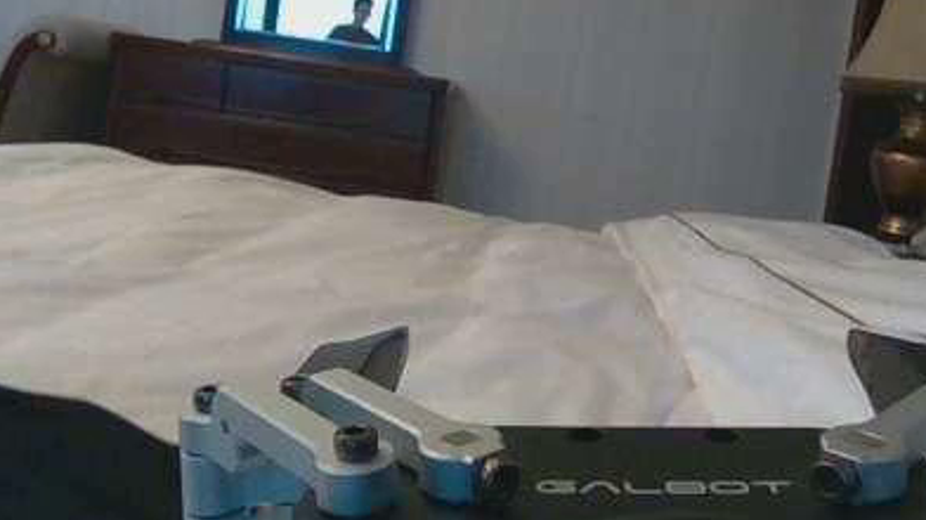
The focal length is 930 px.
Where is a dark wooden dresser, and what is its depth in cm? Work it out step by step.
Position in the image: (353, 128)
Opposite edges: (111, 95), (439, 140)
Span in the image = √((439 − 111)² + (140 − 95)²) = 331 px
Actual span ≈ 111.5 cm
Depth = focal length × actual span ÷ span in the image = 930 × 111.5 ÷ 331 = 313.3 cm
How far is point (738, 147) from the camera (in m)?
3.799
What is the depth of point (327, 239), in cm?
117.2
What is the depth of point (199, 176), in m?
1.541
